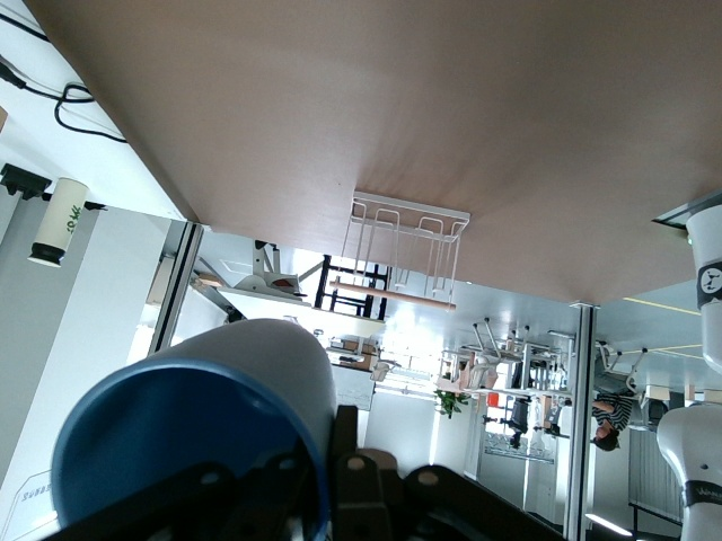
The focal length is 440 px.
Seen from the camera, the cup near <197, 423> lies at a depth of 18.3 centimeters.
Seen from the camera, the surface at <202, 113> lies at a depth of 68.2 centimeters.
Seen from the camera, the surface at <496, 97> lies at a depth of 52.9 centimeters.
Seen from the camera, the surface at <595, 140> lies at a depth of 57.5 centimeters.
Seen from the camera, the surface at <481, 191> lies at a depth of 76.8 centimeters.
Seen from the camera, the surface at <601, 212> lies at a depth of 76.2 centimeters.
